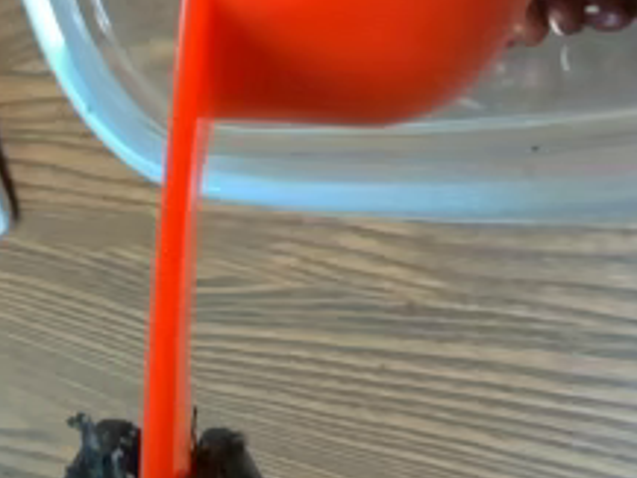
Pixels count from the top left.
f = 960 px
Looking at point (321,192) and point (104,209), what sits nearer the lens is point (321,192).
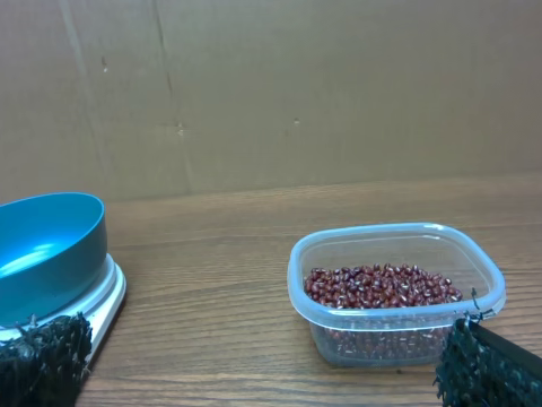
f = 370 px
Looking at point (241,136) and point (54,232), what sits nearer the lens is point (54,232).
